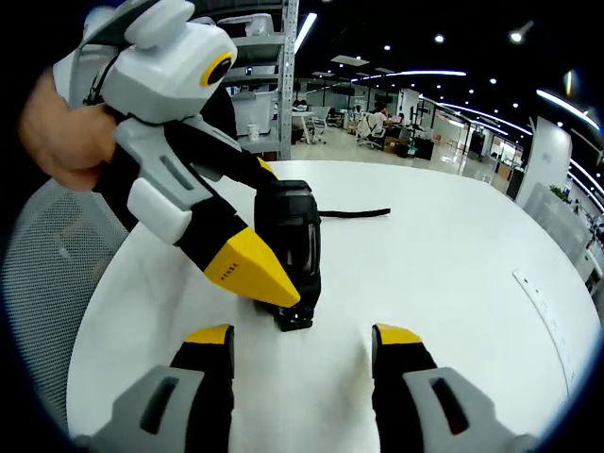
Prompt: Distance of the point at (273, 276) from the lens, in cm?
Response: I'd say 8.3 cm.

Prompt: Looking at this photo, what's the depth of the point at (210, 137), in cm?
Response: The camera is 13.6 cm from the point at (210, 137).

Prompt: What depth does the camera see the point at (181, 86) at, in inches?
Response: The point at (181, 86) sits about 2.6 in away.

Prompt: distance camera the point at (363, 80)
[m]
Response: That's 4.708 m.

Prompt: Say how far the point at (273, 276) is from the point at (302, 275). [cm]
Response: The distance is about 4.7 cm.

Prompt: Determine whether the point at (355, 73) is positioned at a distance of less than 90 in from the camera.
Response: No.

